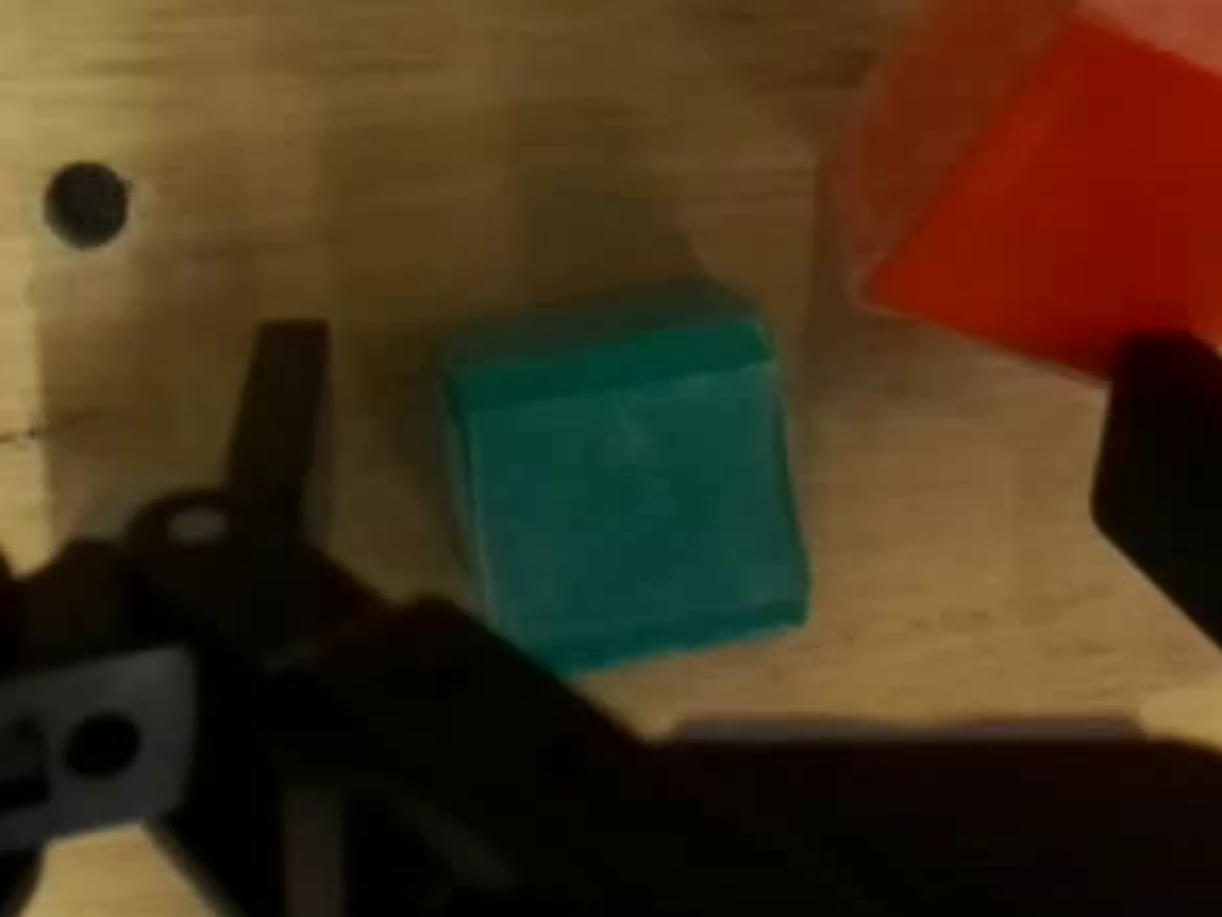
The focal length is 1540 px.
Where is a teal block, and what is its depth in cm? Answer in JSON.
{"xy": [630, 499], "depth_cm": 14.5}
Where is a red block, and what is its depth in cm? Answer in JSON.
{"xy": [1133, 143], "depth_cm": 13.0}
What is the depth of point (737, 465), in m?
0.145
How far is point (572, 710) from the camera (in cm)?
8.8
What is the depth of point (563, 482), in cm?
14.4
